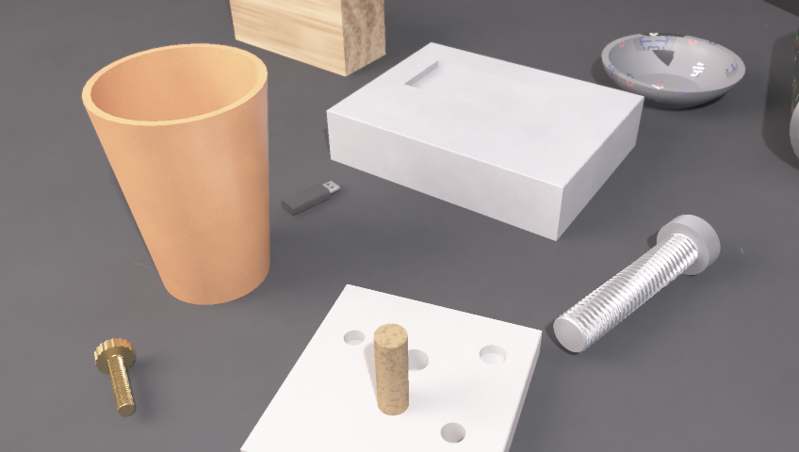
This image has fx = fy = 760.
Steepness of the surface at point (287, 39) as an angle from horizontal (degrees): 90
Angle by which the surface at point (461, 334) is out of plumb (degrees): 90
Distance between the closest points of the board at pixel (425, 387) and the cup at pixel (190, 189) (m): 0.041
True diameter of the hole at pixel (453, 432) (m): 0.008
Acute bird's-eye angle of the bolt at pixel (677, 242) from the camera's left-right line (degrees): 41
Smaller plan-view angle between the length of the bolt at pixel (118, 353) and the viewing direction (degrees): 24
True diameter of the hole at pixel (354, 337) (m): 0.008
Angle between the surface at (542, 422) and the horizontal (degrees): 0
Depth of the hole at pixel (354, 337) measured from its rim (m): 0.005
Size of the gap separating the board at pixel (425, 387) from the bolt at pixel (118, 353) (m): 0.048
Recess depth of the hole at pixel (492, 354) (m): 0.004
